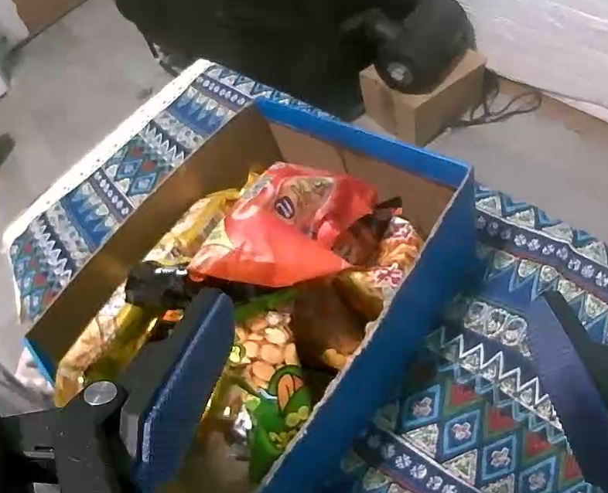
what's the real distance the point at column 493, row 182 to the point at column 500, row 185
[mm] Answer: roughly 18 mm
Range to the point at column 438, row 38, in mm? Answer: roughly 860 mm
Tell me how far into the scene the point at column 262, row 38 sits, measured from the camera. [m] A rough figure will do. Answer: roughly 0.78 m
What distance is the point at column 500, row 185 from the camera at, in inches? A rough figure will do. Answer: roughly 34 in
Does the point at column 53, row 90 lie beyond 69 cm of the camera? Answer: yes
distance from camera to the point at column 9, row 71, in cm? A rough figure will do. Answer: roughly 191 cm
